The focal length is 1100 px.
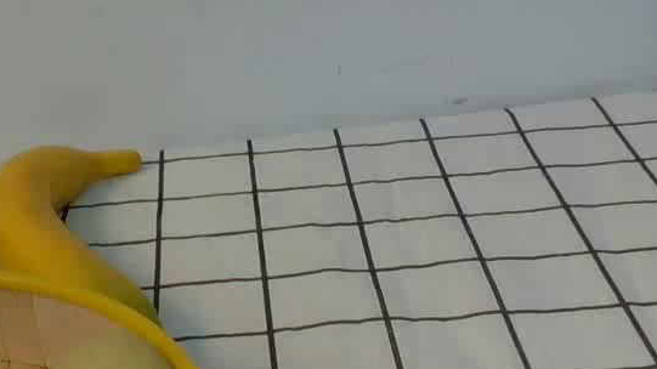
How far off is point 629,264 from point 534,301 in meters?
0.050

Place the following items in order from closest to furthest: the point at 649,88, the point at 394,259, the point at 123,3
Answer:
the point at 394,259 → the point at 123,3 → the point at 649,88

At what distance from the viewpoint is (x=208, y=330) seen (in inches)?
17.51

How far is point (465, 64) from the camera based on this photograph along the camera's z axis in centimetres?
60.7

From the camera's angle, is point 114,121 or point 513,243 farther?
point 114,121

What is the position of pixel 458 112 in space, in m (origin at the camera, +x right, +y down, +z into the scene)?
(0.071, -0.040, 0.619)

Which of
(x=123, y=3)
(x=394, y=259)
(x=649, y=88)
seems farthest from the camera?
(x=649, y=88)

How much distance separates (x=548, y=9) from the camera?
1.958ft

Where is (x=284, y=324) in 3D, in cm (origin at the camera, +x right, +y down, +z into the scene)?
(-1.8, 5.7, 44.6)

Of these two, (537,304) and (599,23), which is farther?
(599,23)

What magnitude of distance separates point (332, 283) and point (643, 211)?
147 millimetres

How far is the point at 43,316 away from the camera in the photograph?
373 mm

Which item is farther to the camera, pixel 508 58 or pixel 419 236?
pixel 508 58

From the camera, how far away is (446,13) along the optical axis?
0.591 meters

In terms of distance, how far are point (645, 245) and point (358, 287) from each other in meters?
0.124

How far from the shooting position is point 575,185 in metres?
0.536

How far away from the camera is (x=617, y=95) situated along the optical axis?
0.622m

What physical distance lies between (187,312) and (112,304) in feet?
0.323

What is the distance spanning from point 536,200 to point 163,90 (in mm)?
203

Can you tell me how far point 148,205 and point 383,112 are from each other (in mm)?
149

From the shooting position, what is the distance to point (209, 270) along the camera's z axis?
1.589 ft

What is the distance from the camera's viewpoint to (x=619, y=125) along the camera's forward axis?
1.930 ft

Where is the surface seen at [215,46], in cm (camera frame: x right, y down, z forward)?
(-6.0, -7.3, 58.1)
